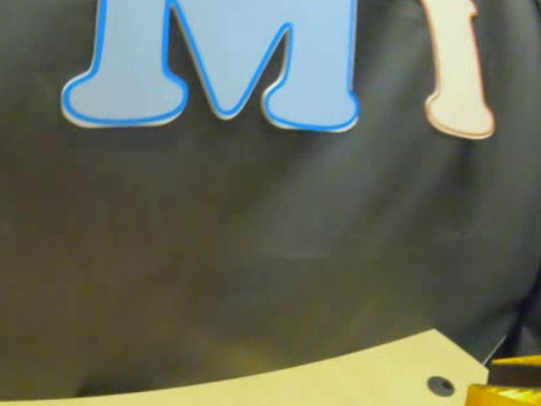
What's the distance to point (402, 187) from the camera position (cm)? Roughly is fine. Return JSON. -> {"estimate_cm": 52}
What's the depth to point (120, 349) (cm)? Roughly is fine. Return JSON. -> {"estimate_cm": 37}
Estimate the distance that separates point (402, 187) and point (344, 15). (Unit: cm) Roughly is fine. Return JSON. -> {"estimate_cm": 24}
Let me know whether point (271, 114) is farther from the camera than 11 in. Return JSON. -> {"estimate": true}
